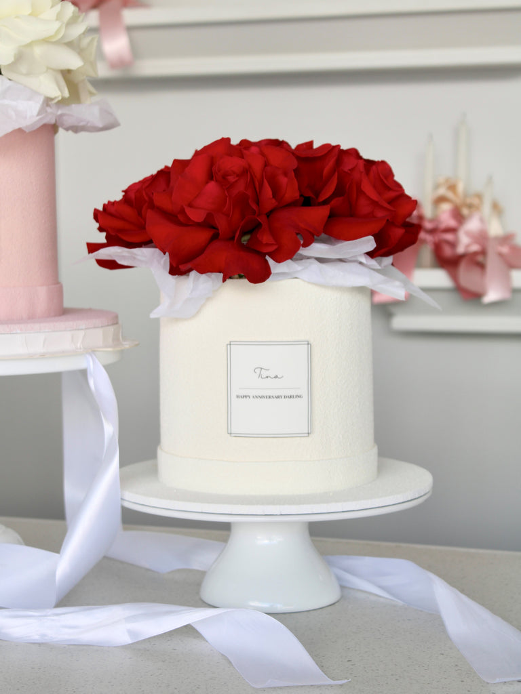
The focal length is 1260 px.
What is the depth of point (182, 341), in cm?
95.1
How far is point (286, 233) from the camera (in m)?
0.896
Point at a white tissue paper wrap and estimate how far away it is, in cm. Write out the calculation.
Pixel: (299, 266)
Edges: (91, 255), (418, 289)
Size in the image = √((418 - 91)² + (289 - 255)²) = 329 px
True size ≈ 24.3 cm
Distance from the camera = focal length × true size / size in the image = 1260 × 24.3 / 329 = 93.1 cm
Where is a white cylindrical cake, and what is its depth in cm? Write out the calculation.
Pixel: (268, 392)
Edges: (160, 479), (368, 312)
Size in the image = √((368 - 160)² + (479 - 312)²) = 267 px
True size ≈ 19.7 cm
Distance from the camera = focal length × true size / size in the image = 1260 × 19.7 / 267 = 93.0 cm
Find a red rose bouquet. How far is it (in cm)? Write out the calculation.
Pixel: (260, 215)
Edges: (95, 219), (415, 205)
Size in the image = √((415 - 95)² + (219 - 205)²) = 320 px
True size ≈ 23.2 cm
Distance from the camera = focal length × true size / size in the image = 1260 × 23.2 / 320 = 91.3 cm
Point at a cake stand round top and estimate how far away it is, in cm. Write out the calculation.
Pixel: (314, 508)
Edges: (122, 499), (431, 491)
Size in the image = √((431 - 122)² + (499 - 491)²) = 309 px
True size ≈ 22.4 cm
Distance from the camera = focal length × true size / size in the image = 1260 × 22.4 / 309 = 91.3 cm
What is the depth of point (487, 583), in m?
1.059
